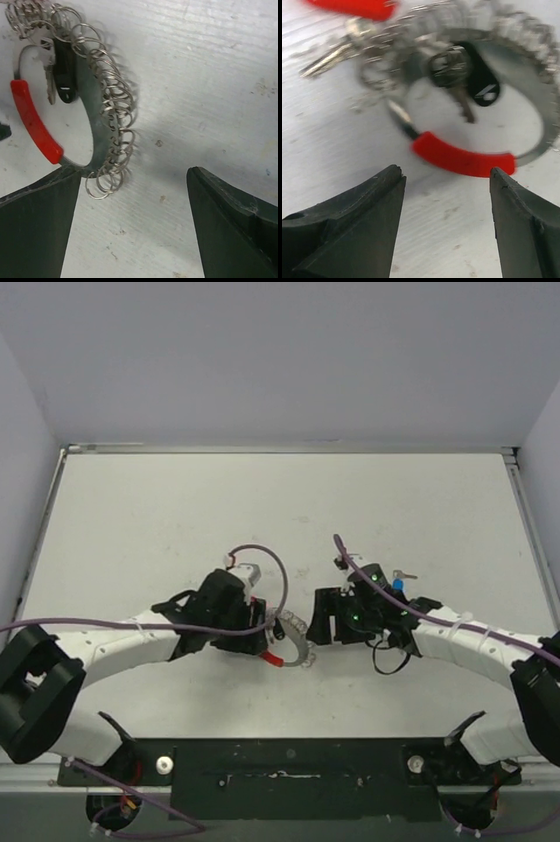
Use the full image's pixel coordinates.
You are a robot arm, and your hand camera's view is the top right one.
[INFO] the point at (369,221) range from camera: 9.4 cm
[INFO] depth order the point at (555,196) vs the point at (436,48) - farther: the point at (555,196)
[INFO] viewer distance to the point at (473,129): 16.9 cm
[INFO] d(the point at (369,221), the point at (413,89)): 8.5 cm
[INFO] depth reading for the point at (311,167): 15.5 cm
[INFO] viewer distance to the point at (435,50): 14.9 cm
